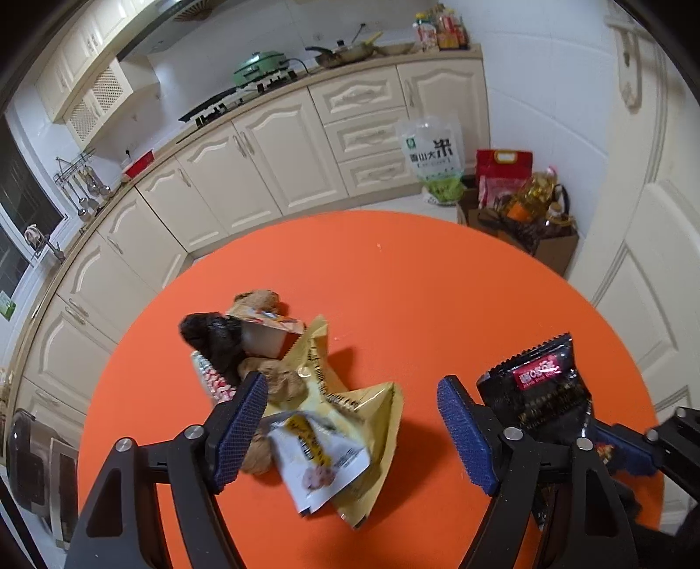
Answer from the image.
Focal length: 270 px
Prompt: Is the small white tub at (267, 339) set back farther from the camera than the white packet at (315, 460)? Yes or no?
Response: yes

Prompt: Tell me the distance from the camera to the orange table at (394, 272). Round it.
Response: about 22 centimeters

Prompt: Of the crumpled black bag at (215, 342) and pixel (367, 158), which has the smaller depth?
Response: the crumpled black bag at (215, 342)

